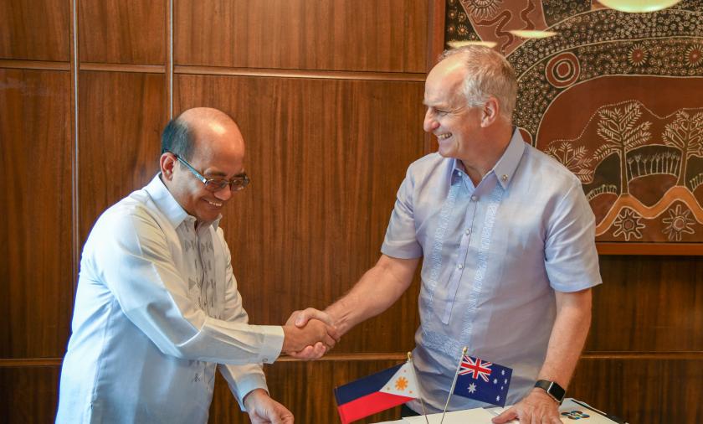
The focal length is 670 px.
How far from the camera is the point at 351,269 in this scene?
3.04m

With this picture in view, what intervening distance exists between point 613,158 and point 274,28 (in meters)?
1.63

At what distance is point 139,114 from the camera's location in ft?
9.40

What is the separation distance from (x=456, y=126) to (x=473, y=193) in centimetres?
21

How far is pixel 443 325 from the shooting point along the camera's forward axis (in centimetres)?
198

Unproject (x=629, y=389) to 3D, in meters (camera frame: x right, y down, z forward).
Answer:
(1.33, 0.85, 3.21)

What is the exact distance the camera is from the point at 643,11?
2988mm

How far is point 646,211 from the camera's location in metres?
3.08

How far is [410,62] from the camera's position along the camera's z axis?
2.96 meters

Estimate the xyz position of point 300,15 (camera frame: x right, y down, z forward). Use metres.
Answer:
(-0.22, -0.85, 2.90)

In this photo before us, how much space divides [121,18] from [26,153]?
70 cm

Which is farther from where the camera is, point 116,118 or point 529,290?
point 116,118

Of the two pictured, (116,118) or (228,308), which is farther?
(116,118)

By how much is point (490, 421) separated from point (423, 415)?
0.66ft

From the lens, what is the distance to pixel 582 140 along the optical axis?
3.02m

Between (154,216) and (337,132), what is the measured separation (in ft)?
4.42

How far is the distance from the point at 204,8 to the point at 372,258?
1.31 metres

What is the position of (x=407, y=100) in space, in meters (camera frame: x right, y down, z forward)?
(0.25, -0.49, 2.98)

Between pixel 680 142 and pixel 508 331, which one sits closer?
pixel 508 331

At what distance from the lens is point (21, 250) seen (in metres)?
2.87

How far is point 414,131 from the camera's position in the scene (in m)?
3.00
